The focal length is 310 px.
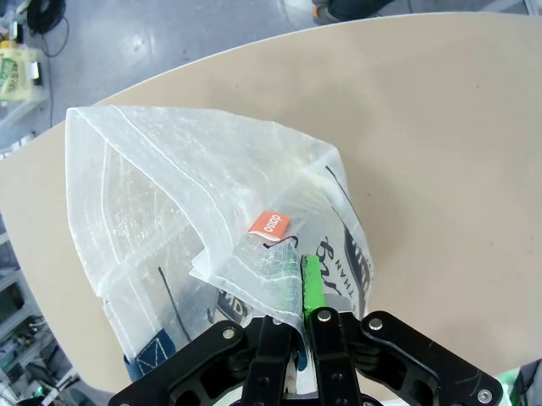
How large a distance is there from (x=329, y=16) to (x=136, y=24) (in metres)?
0.902

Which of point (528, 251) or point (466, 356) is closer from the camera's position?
point (528, 251)

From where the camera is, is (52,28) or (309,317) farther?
(52,28)

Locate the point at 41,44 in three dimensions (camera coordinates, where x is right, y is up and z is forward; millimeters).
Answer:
(-1402, 1007, 1287)

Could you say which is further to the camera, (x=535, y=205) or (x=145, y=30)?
(x=145, y=30)

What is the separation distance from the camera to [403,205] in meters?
0.358

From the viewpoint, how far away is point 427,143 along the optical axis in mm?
332

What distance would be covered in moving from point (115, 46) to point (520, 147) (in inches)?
63.76

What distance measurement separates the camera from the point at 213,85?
1.168ft

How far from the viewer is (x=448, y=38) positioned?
0.289 meters

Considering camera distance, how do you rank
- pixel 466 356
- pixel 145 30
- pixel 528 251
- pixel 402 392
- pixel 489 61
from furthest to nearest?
pixel 145 30 → pixel 466 356 → pixel 528 251 → pixel 489 61 → pixel 402 392

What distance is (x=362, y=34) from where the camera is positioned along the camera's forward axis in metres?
0.309

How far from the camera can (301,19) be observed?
1098 millimetres

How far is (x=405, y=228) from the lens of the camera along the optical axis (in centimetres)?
36.6

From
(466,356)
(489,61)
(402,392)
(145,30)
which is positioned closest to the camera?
(402,392)

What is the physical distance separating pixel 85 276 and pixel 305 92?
481 mm

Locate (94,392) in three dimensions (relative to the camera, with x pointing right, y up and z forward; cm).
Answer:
(-165.7, -171.7, 217.2)

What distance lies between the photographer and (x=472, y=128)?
315 mm

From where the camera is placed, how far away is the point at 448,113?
31.7 centimetres

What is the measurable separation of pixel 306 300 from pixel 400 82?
30.7cm

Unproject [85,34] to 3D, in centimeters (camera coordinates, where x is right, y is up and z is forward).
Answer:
(-99.8, 94.1, 123.9)

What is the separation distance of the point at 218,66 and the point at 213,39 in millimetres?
1015

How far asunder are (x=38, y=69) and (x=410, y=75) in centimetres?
190.2
